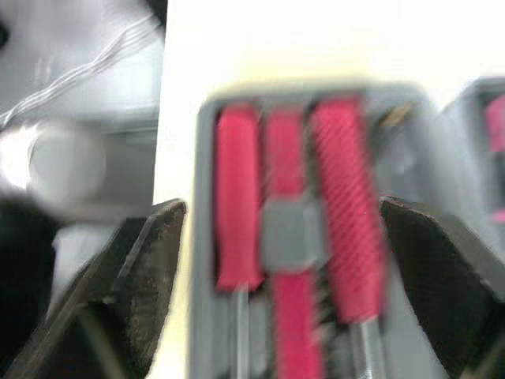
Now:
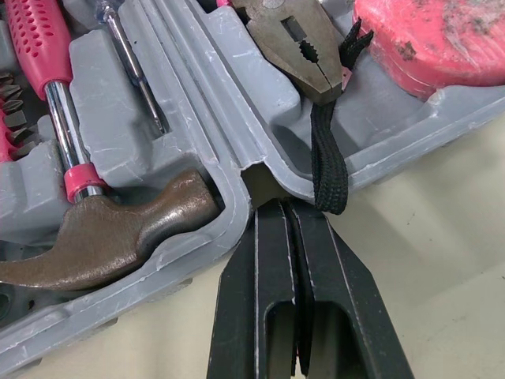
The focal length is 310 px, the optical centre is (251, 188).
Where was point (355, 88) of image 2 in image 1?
out of view
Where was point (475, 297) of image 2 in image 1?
out of view
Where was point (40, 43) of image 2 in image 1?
[360, 275]
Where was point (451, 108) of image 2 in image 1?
out of view
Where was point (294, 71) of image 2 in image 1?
out of view
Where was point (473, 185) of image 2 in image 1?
out of view
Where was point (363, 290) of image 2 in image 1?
on the gripper
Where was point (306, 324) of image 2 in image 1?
on the gripper
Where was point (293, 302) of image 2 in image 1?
out of view
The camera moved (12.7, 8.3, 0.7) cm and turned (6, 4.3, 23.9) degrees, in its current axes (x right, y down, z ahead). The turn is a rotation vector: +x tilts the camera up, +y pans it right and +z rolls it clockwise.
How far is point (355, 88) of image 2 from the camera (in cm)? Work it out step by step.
Match in image 1: out of view, so can't triangulate
Depth ≈ 10.7 cm
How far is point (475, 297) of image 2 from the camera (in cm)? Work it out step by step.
Match in image 1: out of view, so can't triangulate
Depth ≈ 8.9 cm
